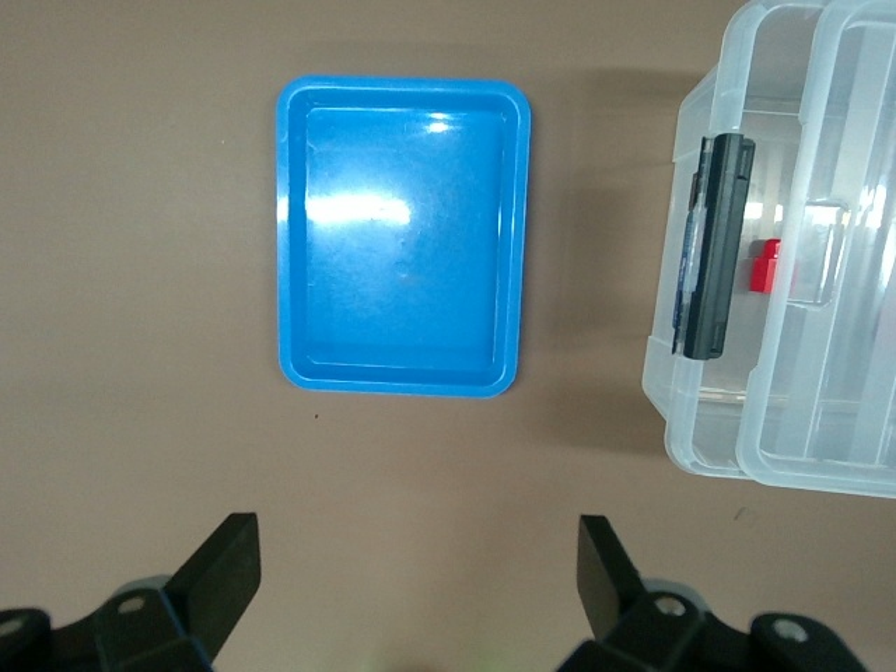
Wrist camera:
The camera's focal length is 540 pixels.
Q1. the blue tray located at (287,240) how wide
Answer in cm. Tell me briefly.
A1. Best guess: 26.5 cm.

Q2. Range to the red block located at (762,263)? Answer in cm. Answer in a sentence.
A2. It's roughly 58.1 cm from the lens.

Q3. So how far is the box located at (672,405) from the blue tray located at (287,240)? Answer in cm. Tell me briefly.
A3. 42.1 cm

